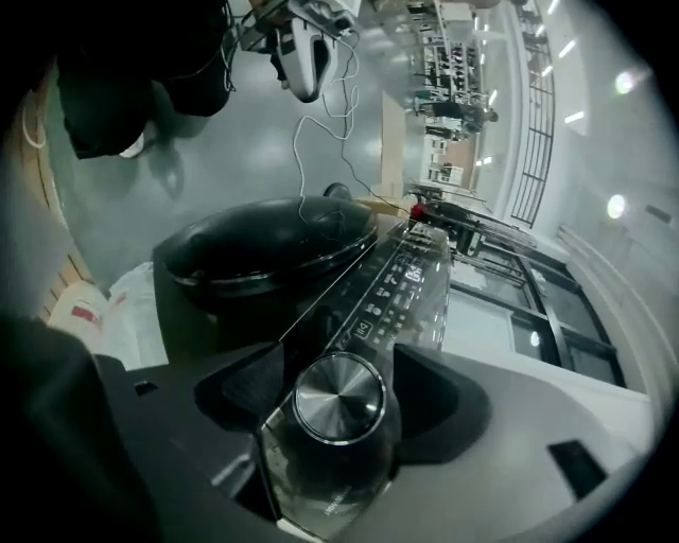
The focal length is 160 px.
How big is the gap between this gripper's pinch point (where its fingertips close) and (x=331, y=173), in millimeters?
1309

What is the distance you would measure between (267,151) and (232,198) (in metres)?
0.32

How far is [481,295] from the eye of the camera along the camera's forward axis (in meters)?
1.47

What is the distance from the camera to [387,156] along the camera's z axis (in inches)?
66.98

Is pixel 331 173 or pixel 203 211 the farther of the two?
pixel 331 173

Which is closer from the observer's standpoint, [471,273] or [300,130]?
[300,130]

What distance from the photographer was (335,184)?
1.22 m

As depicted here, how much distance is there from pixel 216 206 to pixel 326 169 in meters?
0.81

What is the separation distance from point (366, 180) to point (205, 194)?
1.46m

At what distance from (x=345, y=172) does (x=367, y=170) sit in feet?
1.30

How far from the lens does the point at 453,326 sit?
50.19 inches

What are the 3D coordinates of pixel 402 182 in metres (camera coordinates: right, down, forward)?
(1.018, -1.393, 2.348)

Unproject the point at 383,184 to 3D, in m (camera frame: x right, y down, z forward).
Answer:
(0.550, -1.074, 1.875)

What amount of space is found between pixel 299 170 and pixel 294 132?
24.0 cm

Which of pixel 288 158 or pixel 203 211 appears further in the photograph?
pixel 288 158

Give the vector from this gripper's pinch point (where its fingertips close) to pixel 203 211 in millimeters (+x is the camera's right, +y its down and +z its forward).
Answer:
(-623, -310, 469)

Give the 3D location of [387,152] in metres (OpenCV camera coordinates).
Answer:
(0.579, -1.420, 1.670)

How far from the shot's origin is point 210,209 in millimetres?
601

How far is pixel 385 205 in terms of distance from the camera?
49.84 inches

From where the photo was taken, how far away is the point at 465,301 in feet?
4.96

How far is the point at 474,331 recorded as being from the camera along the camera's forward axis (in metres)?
1.19

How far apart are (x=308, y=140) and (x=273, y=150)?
277 mm

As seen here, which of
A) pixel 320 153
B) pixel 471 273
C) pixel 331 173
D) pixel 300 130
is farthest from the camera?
pixel 471 273

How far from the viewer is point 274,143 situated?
71.4cm

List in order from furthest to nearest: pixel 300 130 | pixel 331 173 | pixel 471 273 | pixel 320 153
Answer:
1. pixel 471 273
2. pixel 331 173
3. pixel 320 153
4. pixel 300 130

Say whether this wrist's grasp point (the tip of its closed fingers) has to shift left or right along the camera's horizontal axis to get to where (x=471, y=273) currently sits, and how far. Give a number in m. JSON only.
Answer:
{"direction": "right", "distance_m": 1.825}
